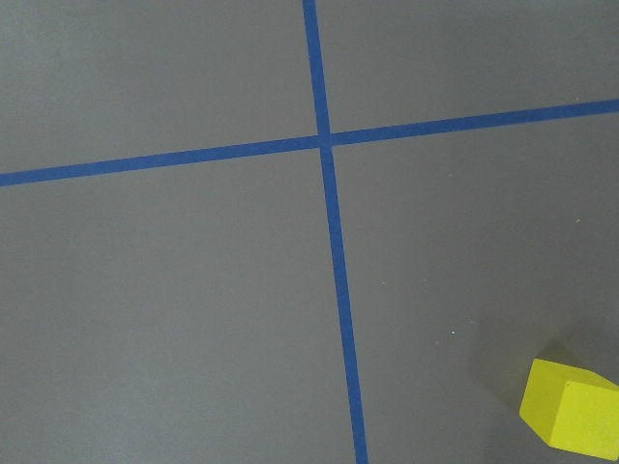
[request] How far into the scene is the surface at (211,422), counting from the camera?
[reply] 14.7 inches
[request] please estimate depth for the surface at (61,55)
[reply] 14.1 inches
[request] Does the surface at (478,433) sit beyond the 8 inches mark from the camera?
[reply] Yes
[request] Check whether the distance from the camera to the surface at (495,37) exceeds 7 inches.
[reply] Yes
